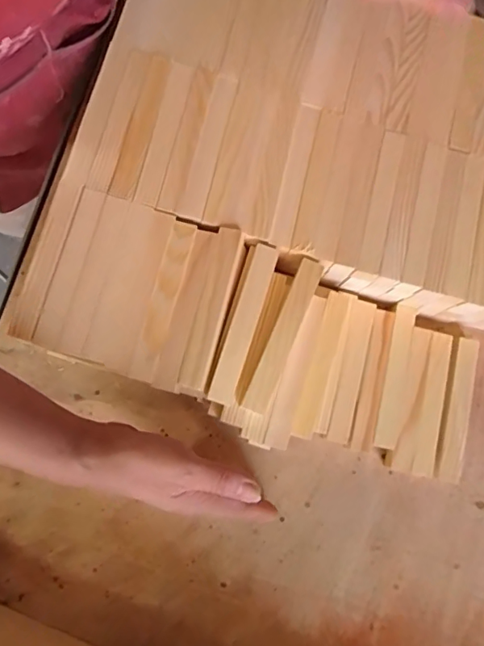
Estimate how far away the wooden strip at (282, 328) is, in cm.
41.8
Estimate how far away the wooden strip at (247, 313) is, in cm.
42.6
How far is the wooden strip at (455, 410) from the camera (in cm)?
49.1
